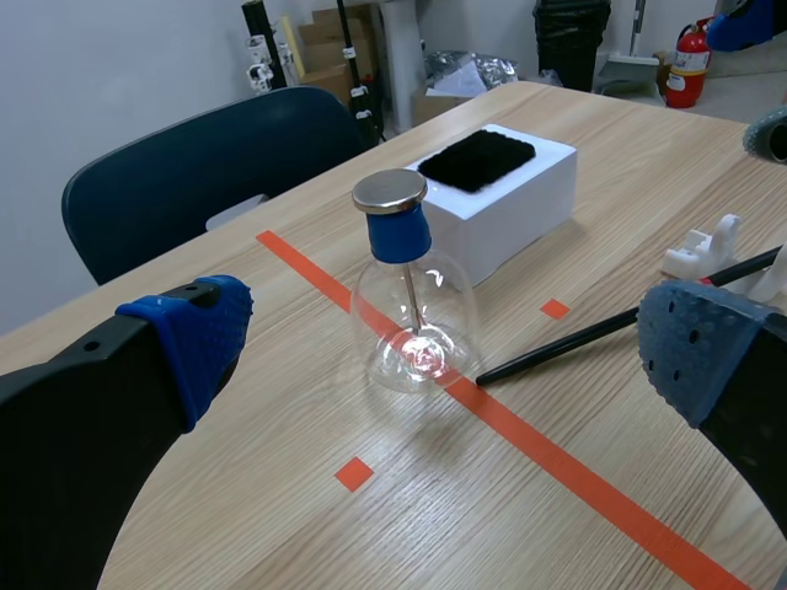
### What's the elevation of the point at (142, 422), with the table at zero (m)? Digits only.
0.234

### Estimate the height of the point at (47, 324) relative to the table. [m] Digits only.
0.000

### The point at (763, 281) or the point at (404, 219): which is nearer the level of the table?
point at (763, 281)

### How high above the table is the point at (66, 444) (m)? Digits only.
0.246

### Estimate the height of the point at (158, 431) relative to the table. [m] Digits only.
0.229

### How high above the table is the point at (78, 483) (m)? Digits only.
0.240

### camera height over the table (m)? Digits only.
0.298

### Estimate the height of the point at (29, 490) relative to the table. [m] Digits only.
0.247

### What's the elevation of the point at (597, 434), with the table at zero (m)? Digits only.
0.000

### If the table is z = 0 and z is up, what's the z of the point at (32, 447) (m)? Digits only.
0.251

